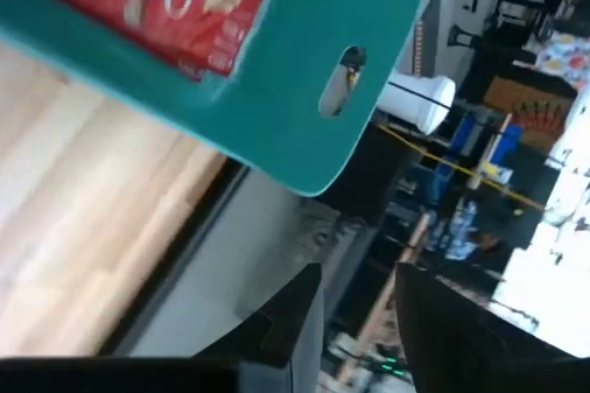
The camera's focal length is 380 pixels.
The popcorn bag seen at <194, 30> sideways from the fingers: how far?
left: 0.092m
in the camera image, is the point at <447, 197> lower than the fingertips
no
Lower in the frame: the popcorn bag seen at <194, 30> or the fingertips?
the fingertips
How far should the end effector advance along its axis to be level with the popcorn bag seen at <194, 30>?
0.156m
